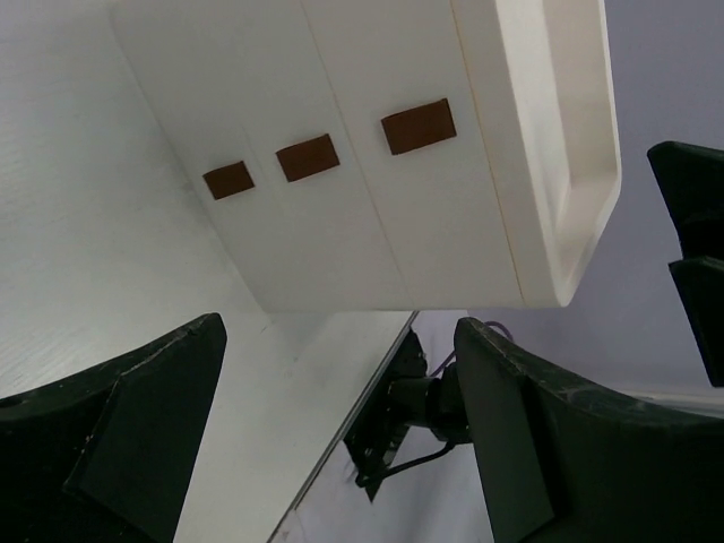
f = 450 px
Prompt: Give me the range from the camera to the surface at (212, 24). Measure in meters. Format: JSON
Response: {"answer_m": 0.264}

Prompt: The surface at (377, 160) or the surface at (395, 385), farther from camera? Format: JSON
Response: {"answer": "surface at (395, 385)"}

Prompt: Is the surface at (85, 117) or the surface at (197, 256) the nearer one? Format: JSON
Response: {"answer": "surface at (85, 117)"}

